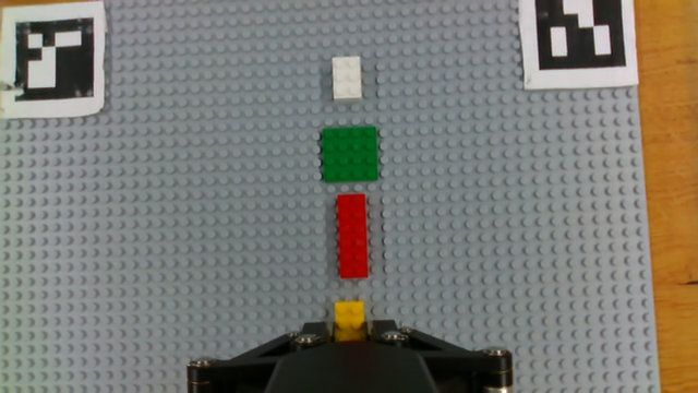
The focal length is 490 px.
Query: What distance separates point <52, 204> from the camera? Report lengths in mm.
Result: 297
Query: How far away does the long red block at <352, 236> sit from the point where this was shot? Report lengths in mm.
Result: 277
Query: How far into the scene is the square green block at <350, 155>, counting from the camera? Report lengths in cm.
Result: 28.6
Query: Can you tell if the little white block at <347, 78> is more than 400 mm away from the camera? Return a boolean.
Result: False
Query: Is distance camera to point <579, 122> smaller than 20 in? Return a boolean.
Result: True
